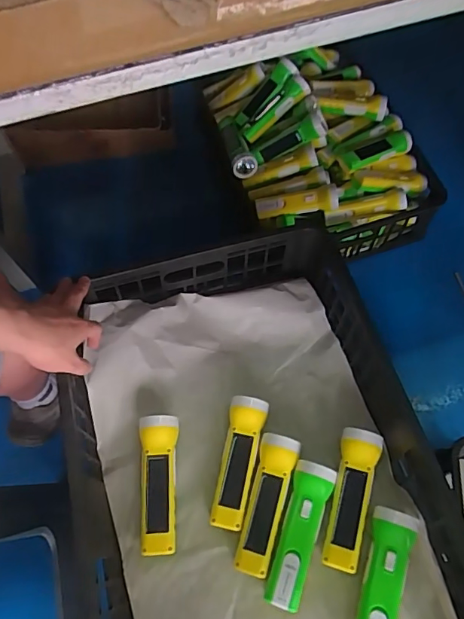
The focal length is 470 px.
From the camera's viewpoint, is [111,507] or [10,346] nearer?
[10,346]

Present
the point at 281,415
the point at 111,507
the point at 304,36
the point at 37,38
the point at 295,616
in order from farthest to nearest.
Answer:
the point at 281,415, the point at 111,507, the point at 295,616, the point at 304,36, the point at 37,38

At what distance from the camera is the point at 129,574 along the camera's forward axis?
0.577m

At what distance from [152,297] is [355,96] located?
70.2cm

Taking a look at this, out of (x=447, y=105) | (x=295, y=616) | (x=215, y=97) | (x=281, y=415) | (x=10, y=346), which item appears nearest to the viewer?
(x=10, y=346)

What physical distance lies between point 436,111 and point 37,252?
120.8 centimetres

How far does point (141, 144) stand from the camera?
3.895 ft

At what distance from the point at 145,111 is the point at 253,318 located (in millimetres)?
642

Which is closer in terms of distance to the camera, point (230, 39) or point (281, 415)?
point (230, 39)

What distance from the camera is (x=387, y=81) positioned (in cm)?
122.2

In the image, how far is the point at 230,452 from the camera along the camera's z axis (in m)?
0.630

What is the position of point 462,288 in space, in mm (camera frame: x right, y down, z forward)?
(500, -45, 1025)

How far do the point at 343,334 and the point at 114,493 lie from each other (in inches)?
15.02

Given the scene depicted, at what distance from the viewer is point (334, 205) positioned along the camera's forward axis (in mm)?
981

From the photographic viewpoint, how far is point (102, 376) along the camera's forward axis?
0.632 m

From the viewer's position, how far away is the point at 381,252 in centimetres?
107.1

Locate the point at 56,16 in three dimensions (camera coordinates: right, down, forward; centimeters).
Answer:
(-10.0, -16.6, 26.8)

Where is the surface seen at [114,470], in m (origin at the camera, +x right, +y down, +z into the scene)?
(-0.157, 0.214, 0.628)

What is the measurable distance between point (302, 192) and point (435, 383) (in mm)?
466

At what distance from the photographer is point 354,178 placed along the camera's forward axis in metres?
0.993

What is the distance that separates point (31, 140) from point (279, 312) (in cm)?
81.0

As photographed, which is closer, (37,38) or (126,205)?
(37,38)

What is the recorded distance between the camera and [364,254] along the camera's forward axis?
1.067m
